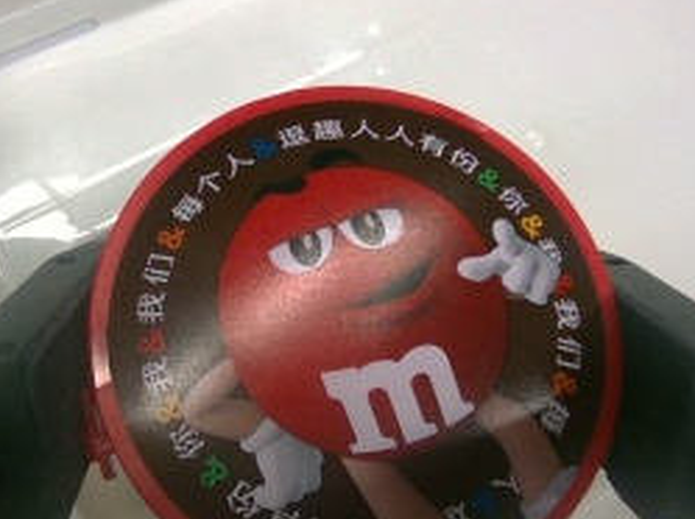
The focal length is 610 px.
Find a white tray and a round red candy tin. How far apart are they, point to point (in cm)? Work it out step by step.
White tray: at (12, 82), depth ≈ 15.9 cm
Round red candy tin: at (353, 330), depth ≈ 7.9 cm
Difference across the image ≈ 10.2 cm
Depth difference = 15.9 - 7.9 = 8.0 cm
Total distance = sqrt(difference across the image^2 + depth difference^2) = sqrt(10.2^2 + 8.0^2) = 13.0 cm
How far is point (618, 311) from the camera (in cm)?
8.4
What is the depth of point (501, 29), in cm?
19.0
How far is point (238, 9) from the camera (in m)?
0.175
